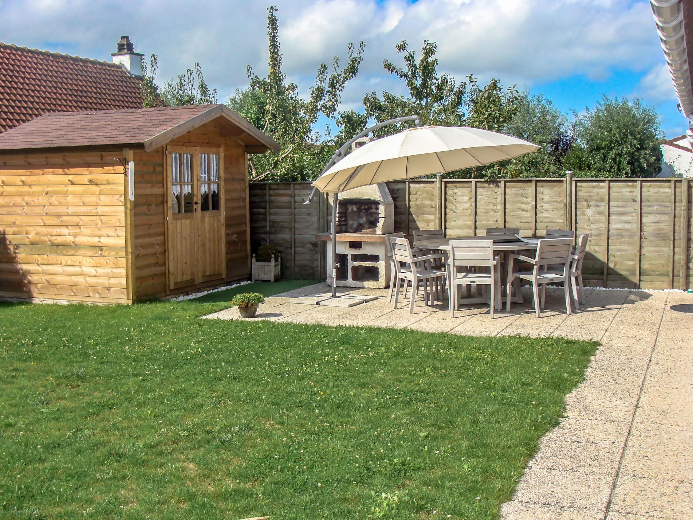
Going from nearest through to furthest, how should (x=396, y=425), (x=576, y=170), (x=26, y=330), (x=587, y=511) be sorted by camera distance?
(x=587, y=511) → (x=396, y=425) → (x=26, y=330) → (x=576, y=170)

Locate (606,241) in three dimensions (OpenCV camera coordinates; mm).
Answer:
(4297, -307, 11524)

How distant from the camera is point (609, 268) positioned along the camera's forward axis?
11.6 metres

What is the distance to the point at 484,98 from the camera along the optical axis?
17.3 meters

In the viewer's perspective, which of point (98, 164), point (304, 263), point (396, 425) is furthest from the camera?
point (304, 263)

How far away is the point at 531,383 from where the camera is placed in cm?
603

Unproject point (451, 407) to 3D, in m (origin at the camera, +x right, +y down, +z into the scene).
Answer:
(0.82, 1.15, 5.43)

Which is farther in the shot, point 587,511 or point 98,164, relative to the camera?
point 98,164

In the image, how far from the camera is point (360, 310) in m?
10.1

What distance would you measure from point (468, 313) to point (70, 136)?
686cm

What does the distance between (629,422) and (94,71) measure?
17.3 m

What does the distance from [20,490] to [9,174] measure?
8788 millimetres

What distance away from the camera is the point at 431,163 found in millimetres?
10943

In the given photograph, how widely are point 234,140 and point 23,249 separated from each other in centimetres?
417

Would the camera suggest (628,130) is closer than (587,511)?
No

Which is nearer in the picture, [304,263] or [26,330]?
[26,330]

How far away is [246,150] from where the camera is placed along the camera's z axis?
13.6 metres

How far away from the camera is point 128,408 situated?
561 cm

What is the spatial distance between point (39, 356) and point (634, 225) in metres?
9.04

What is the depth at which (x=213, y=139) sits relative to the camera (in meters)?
12.5

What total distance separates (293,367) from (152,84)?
13485 millimetres

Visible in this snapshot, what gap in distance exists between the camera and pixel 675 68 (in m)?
5.16

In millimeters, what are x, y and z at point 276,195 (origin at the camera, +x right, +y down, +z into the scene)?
(-1381, -1266, 13650)
